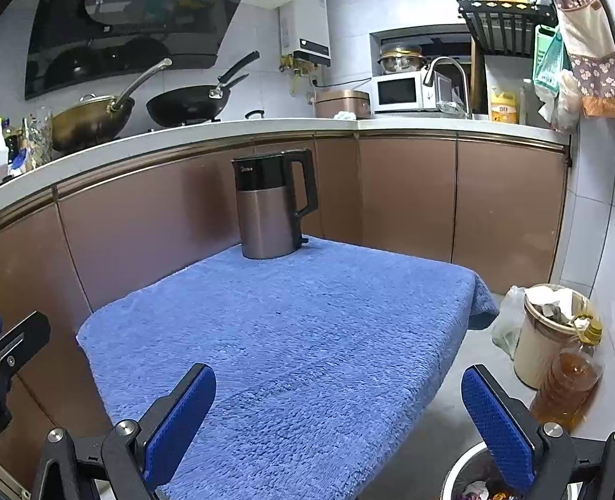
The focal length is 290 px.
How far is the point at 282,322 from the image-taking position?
41.9 cm

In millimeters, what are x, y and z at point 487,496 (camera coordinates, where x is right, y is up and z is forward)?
(336, -467, 316)

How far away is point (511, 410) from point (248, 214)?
636 mm

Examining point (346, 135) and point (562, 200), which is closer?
point (562, 200)

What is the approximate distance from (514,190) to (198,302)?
1.081 meters

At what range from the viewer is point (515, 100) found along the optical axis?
1041 mm

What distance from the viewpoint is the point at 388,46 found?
4.682ft

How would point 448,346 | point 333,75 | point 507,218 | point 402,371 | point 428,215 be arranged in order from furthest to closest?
point 333,75 > point 428,215 > point 507,218 > point 448,346 > point 402,371

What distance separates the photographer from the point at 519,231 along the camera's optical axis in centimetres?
89.5

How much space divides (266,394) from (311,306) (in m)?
0.186

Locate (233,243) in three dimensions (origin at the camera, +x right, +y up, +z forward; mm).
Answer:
(-212, 21, 812)

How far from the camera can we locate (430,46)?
140.3cm

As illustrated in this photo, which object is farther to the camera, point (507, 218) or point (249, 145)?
point (507, 218)

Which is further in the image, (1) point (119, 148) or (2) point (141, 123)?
(2) point (141, 123)

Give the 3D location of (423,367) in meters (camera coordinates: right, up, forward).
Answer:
(0.132, -0.133, 0.292)

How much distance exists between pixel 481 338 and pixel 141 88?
1720mm

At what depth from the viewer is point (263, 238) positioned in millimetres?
660

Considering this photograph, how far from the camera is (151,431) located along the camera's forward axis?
63mm

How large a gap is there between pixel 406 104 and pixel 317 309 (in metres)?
1.507

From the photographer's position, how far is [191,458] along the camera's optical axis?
20.7 cm

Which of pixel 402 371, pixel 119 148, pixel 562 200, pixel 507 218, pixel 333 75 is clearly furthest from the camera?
pixel 333 75

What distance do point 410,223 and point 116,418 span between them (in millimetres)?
1216

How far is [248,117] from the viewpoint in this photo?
1.231 meters
